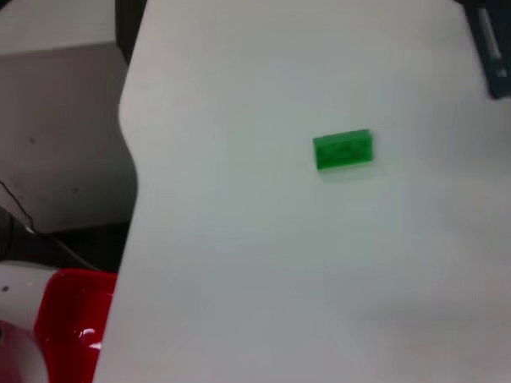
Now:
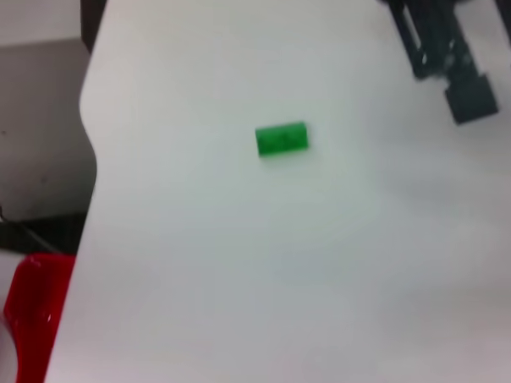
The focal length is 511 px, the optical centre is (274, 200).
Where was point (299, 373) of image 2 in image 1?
out of view
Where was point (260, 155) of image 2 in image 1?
[318, 167]
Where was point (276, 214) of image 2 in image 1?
[338, 235]
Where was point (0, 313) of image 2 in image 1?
[30, 330]
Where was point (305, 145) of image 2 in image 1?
[369, 157]
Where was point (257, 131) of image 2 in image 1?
[315, 141]
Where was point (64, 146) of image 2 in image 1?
[96, 158]
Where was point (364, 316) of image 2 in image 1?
[447, 356]
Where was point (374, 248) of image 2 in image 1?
[454, 275]
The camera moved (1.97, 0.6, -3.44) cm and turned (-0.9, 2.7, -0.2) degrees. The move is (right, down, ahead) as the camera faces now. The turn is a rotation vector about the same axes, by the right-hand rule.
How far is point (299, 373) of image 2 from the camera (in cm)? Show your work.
Same point in image 1: out of view, so can't triangulate
Depth ≈ 26.8 cm
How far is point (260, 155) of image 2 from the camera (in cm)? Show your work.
Same point in image 1: (318, 167)
Lens distortion: small
Without the rotation = (318, 167) rotated by (0.9, -2.7, 0.2) degrees = (294, 159)
Shift in x = 294 − 260 = 34 px
Pixels from centre = 294 − 274 = 20 px
Depth = (focal length × move right − pixels from centre × move ahead) / shift = (511 × 1.97 − 20 × (-3.44)) / 34 = (1006.67 − (-68.8)) / 34 = 1075.47 / 34 = 31.6 cm
